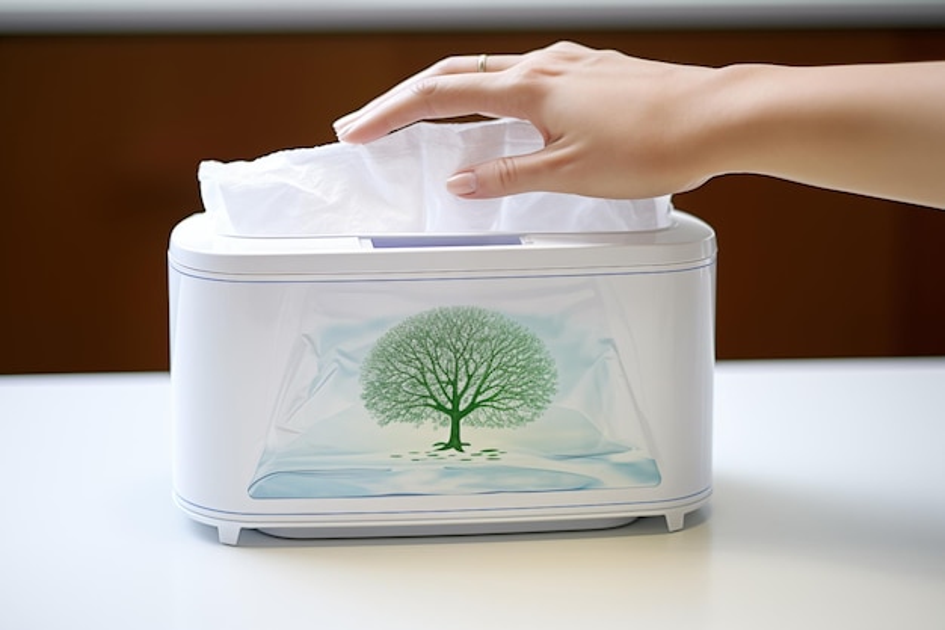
straight-line distance the white tissue at (x=403, y=188) to the box lid at (x=440, y=251): 0.06 meters.
distance from camera to the tissue box at (x=441, y=379): 0.99 meters.
depth reading for the spot at pixel (x=338, y=265): 0.97 meters.
the white tissue at (x=403, y=188) range from camera: 1.02 meters.
depth reading for the box lid at (x=440, y=251): 0.97 meters.
the spot at pixel (x=764, y=517) depth from viewpoint: 1.05 meters.
